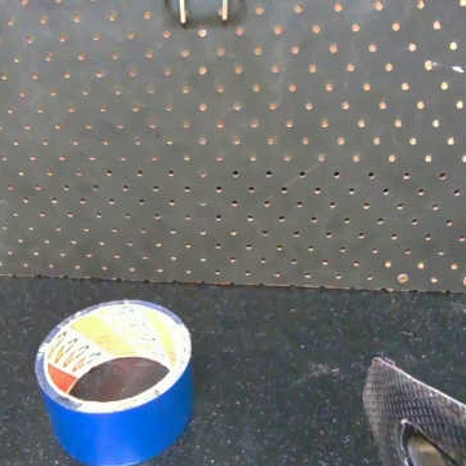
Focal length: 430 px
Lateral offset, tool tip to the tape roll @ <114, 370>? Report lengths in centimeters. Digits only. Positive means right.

-4.3

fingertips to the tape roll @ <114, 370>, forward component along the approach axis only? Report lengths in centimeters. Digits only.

14.5

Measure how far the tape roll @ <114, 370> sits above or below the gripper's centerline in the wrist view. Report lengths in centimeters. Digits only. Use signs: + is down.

15.1

